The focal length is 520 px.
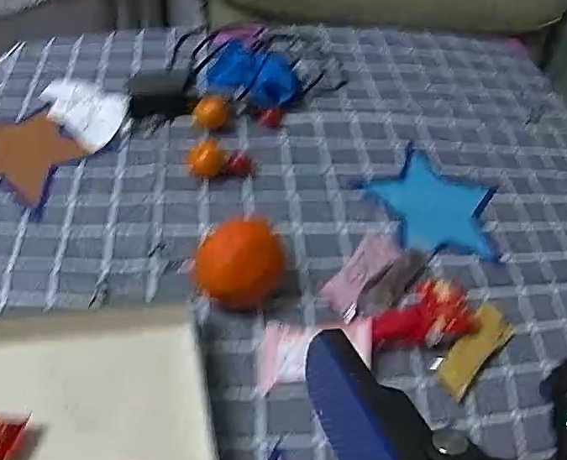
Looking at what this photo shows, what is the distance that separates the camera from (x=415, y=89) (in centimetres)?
63.2

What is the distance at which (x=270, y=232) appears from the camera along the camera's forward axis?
39.0 cm

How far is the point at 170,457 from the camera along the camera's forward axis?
32.1 centimetres

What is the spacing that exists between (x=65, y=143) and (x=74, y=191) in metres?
0.073

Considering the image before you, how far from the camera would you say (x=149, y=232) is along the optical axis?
0.446 meters

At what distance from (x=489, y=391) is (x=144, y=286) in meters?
0.297

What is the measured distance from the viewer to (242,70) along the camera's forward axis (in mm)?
584

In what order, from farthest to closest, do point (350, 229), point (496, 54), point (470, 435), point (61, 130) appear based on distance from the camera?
point (496, 54), point (61, 130), point (350, 229), point (470, 435)

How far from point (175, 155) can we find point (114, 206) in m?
0.089

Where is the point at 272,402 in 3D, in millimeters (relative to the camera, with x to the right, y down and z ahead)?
(-4, 124, 361)

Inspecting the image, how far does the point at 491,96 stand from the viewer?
648 mm

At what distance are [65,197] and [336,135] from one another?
0.291m

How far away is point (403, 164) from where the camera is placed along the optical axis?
0.541m

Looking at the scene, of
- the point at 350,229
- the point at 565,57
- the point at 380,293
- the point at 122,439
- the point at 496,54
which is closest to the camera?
the point at 122,439

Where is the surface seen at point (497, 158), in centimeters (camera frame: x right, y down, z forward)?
(25.5, -7.8, 56.8)

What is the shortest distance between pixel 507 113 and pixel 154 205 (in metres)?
0.467

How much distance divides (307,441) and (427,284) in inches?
6.77

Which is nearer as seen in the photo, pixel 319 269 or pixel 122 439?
pixel 122 439

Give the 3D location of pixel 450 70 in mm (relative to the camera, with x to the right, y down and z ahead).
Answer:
(242, -212, 675)

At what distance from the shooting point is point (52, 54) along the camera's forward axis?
1.990ft

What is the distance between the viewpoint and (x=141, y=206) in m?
0.464

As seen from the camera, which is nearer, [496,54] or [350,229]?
[350,229]
